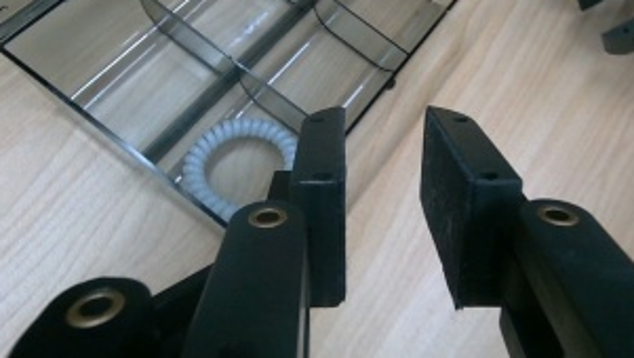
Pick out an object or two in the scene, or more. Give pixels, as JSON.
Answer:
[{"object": "pale spiral hair tie", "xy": [224, 161]}, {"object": "clear divided box", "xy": [255, 30]}]

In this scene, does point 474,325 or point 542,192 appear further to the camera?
point 542,192

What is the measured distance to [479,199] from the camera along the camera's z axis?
0.078m

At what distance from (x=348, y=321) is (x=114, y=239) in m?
0.107

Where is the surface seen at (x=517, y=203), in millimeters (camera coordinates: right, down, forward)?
(35, 4, 78)

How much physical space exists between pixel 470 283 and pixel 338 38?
18.6 centimetres

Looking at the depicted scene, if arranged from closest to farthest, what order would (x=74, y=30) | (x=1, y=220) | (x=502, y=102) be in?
(x=1, y=220) < (x=74, y=30) < (x=502, y=102)

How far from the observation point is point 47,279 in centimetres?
19.7

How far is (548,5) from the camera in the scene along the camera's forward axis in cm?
27.4

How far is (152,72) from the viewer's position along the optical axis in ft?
0.743

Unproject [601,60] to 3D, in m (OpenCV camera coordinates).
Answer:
(0.178, -0.074, 0.267)

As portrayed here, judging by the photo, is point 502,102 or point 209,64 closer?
point 209,64

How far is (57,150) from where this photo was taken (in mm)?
212

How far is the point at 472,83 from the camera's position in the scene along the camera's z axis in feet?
0.820

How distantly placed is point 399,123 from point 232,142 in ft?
0.280

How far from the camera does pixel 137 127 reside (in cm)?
21.9

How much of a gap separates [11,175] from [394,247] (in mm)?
172

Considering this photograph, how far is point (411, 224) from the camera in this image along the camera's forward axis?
22.2 centimetres
